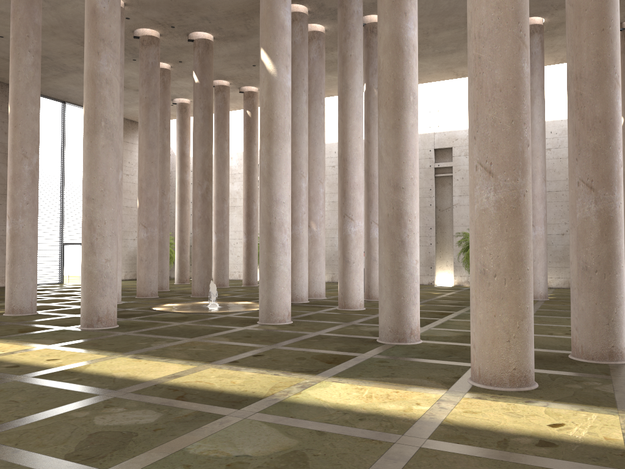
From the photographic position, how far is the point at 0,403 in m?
6.23

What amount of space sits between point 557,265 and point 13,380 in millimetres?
24810

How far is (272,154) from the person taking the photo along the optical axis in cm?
1327

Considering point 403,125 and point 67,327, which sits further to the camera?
point 67,327

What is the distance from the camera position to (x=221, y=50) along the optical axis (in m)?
23.5

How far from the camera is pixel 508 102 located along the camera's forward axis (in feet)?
22.8

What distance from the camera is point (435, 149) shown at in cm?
2940

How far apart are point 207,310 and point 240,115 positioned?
21422 millimetres

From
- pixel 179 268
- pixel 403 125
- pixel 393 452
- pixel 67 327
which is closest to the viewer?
pixel 393 452

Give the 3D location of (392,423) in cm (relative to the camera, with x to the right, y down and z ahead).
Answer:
(81, 191, 548)

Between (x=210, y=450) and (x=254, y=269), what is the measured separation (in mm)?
23731

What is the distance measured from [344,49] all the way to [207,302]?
9102mm

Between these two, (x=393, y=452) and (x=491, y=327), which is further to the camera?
(x=491, y=327)

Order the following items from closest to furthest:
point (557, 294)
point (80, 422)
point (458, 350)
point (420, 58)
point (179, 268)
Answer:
point (80, 422)
point (458, 350)
point (557, 294)
point (420, 58)
point (179, 268)

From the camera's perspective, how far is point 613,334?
848cm

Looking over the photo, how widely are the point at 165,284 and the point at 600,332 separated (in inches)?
780

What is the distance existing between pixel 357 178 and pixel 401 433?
1199cm

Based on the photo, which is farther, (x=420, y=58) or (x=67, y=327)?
(x=420, y=58)

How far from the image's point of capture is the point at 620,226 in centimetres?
859

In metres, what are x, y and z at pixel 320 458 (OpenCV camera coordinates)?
(0.07, 1.88, 4.55)

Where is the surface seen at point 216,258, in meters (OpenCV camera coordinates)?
(-4.82, 1.18, 27.29)

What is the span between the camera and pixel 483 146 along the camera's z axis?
7048mm

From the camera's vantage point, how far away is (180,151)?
101 feet
